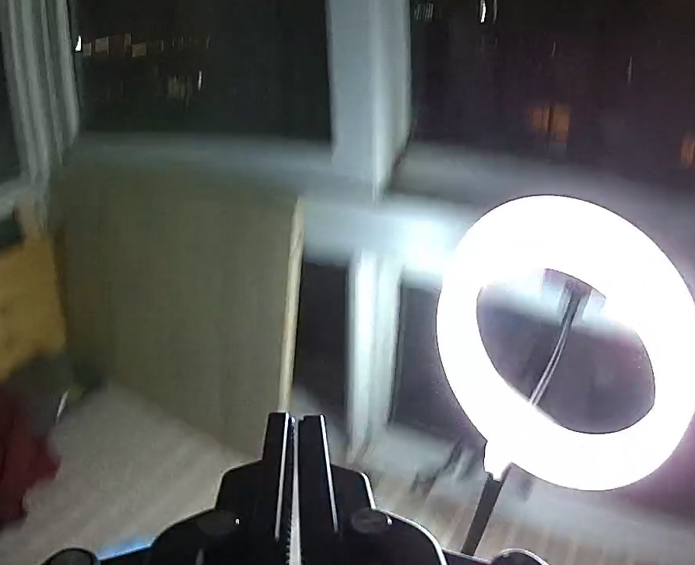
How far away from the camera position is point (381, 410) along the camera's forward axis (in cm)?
78.3

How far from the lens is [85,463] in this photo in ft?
2.122

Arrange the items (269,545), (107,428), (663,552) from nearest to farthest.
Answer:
(269,545), (663,552), (107,428)

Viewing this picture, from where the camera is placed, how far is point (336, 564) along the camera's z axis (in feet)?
0.231

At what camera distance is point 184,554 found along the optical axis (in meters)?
0.062

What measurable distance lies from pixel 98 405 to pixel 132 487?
22.9 cm

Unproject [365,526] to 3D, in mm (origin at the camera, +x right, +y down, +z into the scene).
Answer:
(4, 41, 73)

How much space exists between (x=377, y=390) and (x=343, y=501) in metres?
0.685

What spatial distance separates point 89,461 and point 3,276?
0.421m

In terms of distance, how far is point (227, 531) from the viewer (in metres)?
0.070

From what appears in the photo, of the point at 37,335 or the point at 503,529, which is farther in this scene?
the point at 37,335

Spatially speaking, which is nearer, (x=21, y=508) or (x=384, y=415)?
(x=21, y=508)

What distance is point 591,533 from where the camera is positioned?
55.2cm

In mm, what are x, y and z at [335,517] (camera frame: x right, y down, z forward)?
(-1, 43, 81)

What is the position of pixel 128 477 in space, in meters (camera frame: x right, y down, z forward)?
(-0.330, 0.298, 0.631)

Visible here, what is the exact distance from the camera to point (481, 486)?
0.642 m

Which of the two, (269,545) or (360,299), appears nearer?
(269,545)

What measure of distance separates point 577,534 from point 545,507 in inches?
2.65

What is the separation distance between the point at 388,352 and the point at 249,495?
66.3 cm

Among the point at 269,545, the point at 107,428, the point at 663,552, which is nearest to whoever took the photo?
the point at 269,545

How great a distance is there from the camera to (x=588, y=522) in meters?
0.570

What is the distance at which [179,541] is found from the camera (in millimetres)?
65
